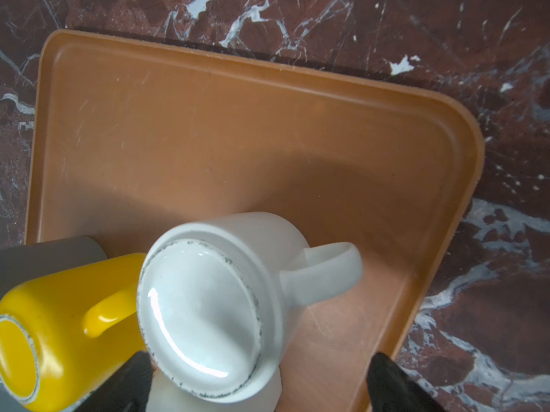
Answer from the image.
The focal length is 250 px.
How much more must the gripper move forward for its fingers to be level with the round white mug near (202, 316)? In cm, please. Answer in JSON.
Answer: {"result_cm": 2.0}
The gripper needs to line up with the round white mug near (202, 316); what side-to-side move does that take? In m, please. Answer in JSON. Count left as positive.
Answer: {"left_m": 0.023}
